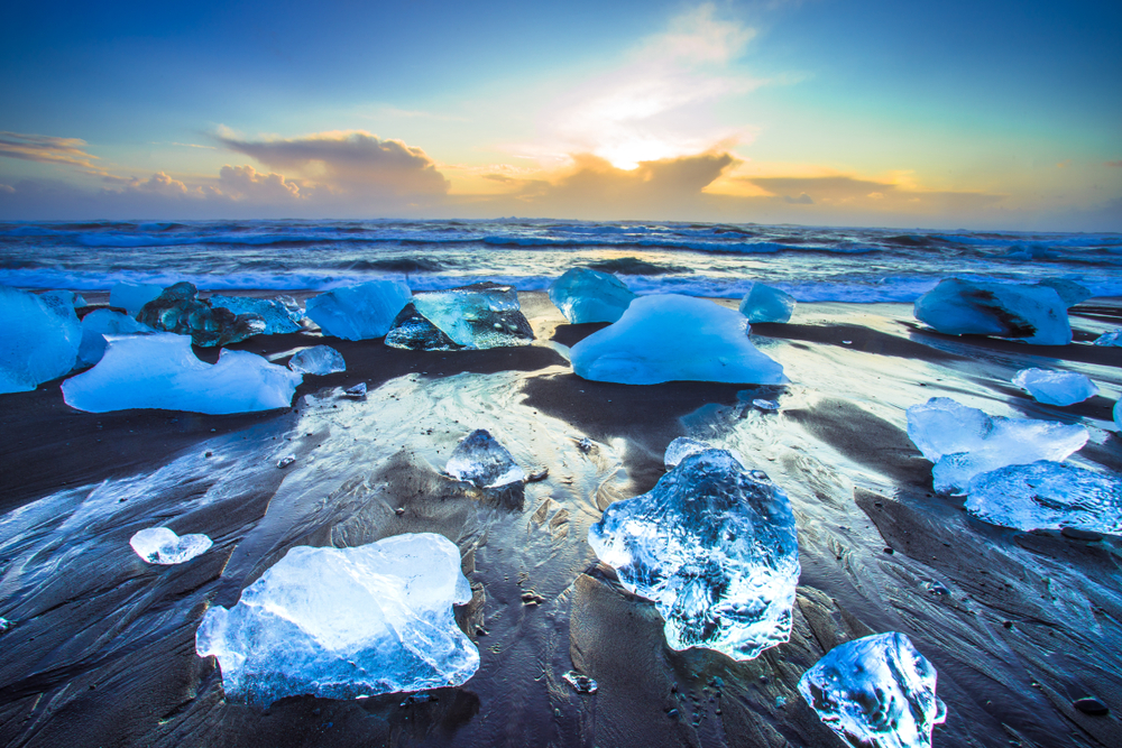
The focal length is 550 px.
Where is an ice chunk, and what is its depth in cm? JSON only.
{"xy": [346, 622], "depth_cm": 108.1}
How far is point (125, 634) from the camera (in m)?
1.179
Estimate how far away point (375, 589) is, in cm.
112.3
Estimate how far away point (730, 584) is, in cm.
117.9
